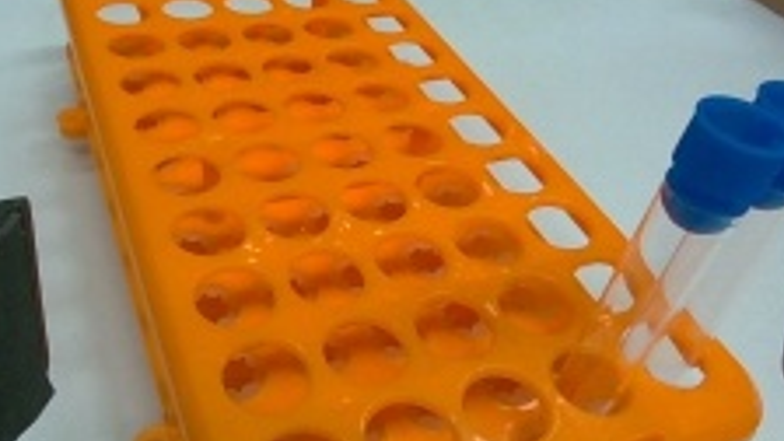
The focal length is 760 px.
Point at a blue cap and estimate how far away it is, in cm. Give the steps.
Position in the image: (736, 145)
Endpoints: (694, 232), (755, 110)
Size in the image = sqrt((755 - 694)^2 + (232 - 110)^2) = 136 px
Actual size: about 2.2 cm
Distance from the camera = focal length * actual size / size in the image = 760 * 2.2 / 136 = 12.3 cm
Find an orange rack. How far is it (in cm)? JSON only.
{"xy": [372, 250], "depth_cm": 18.9}
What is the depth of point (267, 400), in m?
0.157
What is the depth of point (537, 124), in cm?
32.7
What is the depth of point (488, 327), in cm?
17.4
